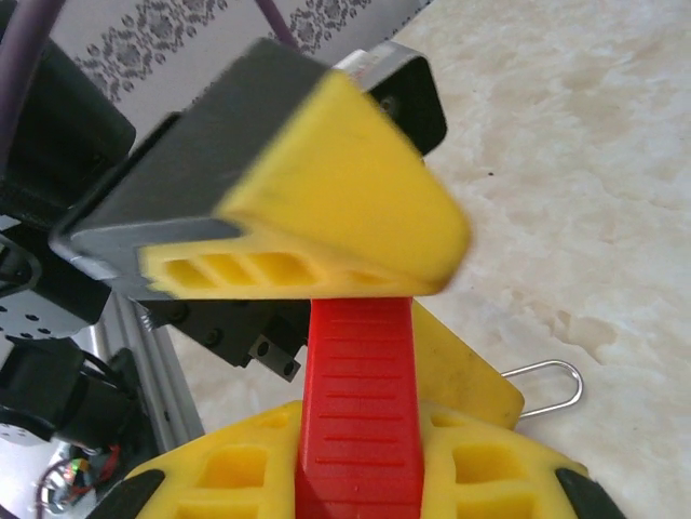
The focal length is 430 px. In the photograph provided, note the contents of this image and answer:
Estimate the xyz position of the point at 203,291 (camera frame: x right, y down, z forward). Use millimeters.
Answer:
(-28, 5, 84)

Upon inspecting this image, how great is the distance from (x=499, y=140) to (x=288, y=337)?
0.349m

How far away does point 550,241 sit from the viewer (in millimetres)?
336

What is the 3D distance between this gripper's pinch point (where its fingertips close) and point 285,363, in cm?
8.6

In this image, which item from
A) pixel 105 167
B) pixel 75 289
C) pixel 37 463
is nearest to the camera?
pixel 105 167

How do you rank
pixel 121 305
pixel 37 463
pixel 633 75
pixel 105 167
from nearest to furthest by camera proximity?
pixel 105 167 → pixel 633 75 → pixel 37 463 → pixel 121 305

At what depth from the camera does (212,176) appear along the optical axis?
67 mm

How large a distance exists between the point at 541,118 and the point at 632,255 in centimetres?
18.3

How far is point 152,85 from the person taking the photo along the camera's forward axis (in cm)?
60.9

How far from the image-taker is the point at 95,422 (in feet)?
1.338

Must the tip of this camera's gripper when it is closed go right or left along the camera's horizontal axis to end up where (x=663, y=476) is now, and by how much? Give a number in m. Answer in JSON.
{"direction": "right", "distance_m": 0.168}

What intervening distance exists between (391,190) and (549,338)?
26.9 cm

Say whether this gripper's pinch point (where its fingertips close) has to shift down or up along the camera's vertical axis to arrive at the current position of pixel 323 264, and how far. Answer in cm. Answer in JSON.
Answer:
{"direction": "up", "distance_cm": 3.5}

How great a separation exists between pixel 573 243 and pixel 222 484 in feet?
1.062

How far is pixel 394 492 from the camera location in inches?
2.61

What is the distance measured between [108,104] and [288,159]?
0.465 feet

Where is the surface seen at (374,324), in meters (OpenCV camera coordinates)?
(0.005, 0.012, 0.082)

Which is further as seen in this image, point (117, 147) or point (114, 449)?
point (114, 449)

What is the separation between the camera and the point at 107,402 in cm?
42.0

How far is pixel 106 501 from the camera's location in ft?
0.192

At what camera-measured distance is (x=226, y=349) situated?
0.467 feet

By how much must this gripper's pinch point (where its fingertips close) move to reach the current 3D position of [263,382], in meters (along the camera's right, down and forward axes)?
(-0.076, 0.074, 0.300)

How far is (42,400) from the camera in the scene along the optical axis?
1.172 ft

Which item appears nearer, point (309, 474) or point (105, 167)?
point (309, 474)

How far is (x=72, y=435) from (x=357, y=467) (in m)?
0.437

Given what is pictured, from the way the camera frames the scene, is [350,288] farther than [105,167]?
No

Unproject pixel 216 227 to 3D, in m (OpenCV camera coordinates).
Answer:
(-0.019, -0.005, 0.063)
